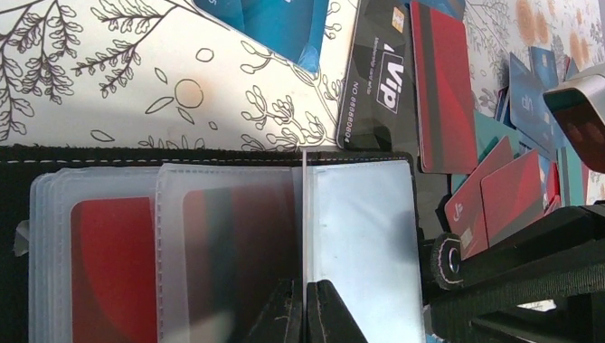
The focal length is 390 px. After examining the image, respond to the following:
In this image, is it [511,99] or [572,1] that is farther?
[572,1]

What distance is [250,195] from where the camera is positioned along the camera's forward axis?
0.344ft

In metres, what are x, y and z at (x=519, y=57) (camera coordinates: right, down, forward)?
(0.167, -0.088, 0.299)

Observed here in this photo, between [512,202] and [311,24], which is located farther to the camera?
[512,202]

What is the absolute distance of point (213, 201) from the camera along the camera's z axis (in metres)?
0.095

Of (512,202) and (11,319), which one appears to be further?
(512,202)

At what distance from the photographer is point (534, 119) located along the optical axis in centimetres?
29.3

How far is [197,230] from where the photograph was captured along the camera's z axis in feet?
0.296

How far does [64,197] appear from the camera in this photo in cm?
7.9

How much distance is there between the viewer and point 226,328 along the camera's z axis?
9.4 cm

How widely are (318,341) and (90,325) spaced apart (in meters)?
0.047

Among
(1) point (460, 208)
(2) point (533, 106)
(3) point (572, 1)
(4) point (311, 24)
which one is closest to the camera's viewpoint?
(4) point (311, 24)

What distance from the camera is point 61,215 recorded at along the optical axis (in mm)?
78

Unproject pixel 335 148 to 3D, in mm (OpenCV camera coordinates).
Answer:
(13, -9, 155)

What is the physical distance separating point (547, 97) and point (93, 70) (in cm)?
18.0

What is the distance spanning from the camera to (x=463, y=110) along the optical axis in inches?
8.61

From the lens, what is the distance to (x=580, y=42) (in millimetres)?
428

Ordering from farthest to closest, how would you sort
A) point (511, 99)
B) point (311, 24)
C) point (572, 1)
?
point (572, 1) > point (511, 99) > point (311, 24)

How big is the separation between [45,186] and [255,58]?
7.7 cm

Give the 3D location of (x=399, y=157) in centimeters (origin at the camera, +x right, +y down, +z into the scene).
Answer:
(4.2, -0.6, 17.2)

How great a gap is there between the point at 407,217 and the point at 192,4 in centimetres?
11.4

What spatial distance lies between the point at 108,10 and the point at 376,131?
0.366ft

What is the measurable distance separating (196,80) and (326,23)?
0.065 metres
